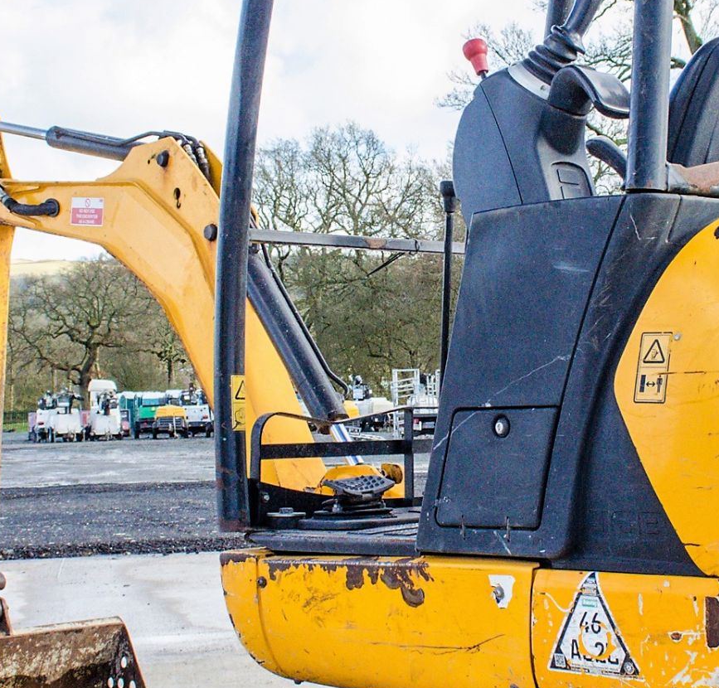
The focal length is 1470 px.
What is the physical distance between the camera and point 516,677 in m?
3.13

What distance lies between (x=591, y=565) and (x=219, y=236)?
4.94ft

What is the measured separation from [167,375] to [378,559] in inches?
2667

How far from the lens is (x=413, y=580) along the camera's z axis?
11.0ft

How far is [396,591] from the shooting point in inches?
133

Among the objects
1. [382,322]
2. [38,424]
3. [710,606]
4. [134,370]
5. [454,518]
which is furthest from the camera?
[134,370]

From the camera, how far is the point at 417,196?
57.8 ft

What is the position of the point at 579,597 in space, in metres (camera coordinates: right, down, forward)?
(0.44, 0.51, 2.98)

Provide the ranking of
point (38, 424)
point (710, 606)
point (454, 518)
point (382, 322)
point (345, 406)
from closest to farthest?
point (710, 606), point (454, 518), point (345, 406), point (382, 322), point (38, 424)

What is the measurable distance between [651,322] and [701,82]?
2.03 feet

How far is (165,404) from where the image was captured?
54.1 m

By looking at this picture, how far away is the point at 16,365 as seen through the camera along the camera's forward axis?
233ft

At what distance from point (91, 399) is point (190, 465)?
33.0m

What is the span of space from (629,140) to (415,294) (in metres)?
4.78

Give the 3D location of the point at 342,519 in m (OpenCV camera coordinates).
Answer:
(-0.05, 0.48, 4.08)

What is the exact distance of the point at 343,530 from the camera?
12.7 feet

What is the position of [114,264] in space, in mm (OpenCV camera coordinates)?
(-11034, -3620, 67895)

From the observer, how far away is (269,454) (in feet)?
13.5

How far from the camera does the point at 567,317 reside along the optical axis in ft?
10.2

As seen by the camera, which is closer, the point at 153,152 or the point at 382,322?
the point at 153,152

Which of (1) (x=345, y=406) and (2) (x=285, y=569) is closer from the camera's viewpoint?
(2) (x=285, y=569)

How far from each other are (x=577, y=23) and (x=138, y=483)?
19.2 meters

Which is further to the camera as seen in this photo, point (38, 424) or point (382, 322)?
point (38, 424)
